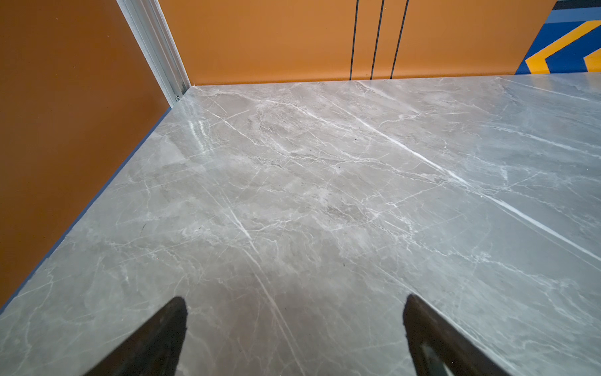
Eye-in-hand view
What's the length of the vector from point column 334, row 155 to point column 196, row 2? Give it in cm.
33.2 cm.

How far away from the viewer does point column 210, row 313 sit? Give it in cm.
16.5 cm.

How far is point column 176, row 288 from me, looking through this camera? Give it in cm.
17.8 cm.

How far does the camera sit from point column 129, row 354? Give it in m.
0.064 m.

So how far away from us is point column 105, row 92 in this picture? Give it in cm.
30.4 cm.

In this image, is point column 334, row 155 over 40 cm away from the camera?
No.

